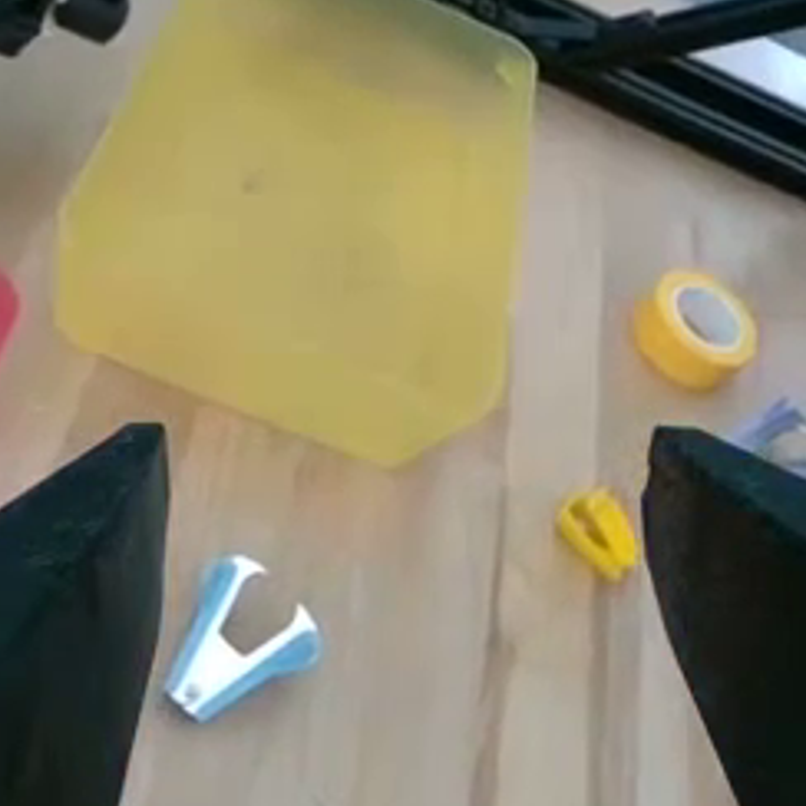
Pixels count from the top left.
[request] width of the roll seen at column 698, row 338?
[A] 58 mm
[B] 24 mm
[C] 16 mm
[D] 37 mm
[reply] A
